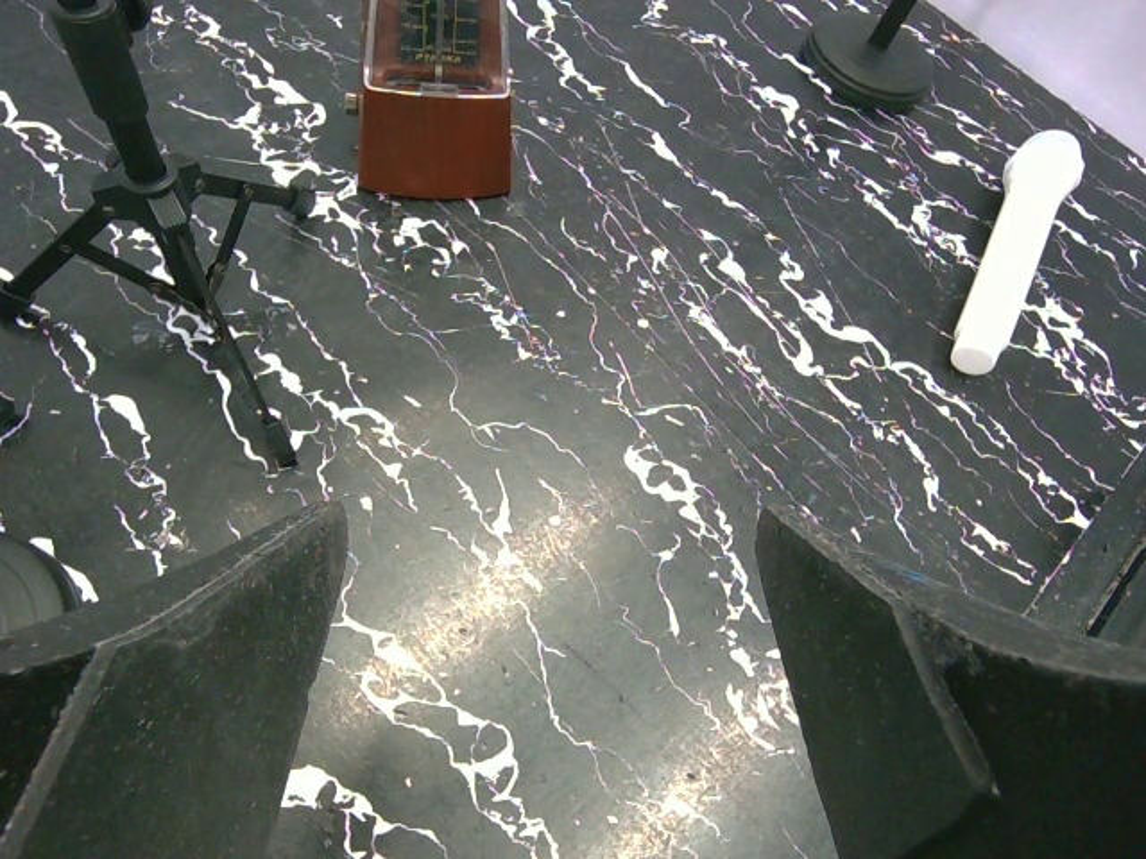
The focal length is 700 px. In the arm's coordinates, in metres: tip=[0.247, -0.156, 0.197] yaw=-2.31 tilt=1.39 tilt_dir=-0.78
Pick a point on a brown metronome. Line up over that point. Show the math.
Brown metronome: pixel (432, 108)
Going straight down, the gripper lands at: (474, 678)
Error right in the picture ≈ -0.046 m
Error up in the picture ≈ 0.284 m
Picture right, in the arm's axes = (cos(yaw), sin(yaw)) = (cos(-2.31), sin(-2.31)) = (-0.674, -0.739)
Picture up, in the arm's axes = (-sin(yaw), cos(yaw)) = (0.739, -0.674)
Move = error right * picture right + error up * picture up = -0.046 * (-0.674, -0.739) + 0.284 * (0.739, -0.674) = (0.241, -0.157) m
Target = tip + move = (0.247, -0.156) + (0.241, -0.157) = (0.488, -0.313) m
Distance to move = sqrt(0.241^2 + (-0.157)^2) = 0.288 m
Lined up already (within 0.02 m)? 0.288 >= 0.02, so no
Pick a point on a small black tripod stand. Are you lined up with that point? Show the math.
Small black tripod stand: pixel (149, 188)
Going straight down, the gripper lands at: (474, 678)
Error right in the picture ≈ -0.148 m
Error up in the picture ≈ 0.162 m
Picture right, in the arm's axes = (cos(yaw), sin(yaw)) = (cos(-2.31), sin(-2.31)) = (-0.674, -0.739)
Picture up, in the arm's axes = (-sin(yaw), cos(yaw)) = (0.739, -0.674)
Move = error right * picture right + error up * picture up = -0.148 * (-0.674, -0.739) + 0.162 * (0.739, -0.674) = (0.219, 0.000) m
Target = tip + move = (0.247, -0.156) + (0.219, 0.000) = (0.466, -0.156) m
Distance to move = sqrt(0.219^2 + 0.000^2) = 0.219 m
Lined up (within 0.02 m)? 0.219 >= 0.02, so no
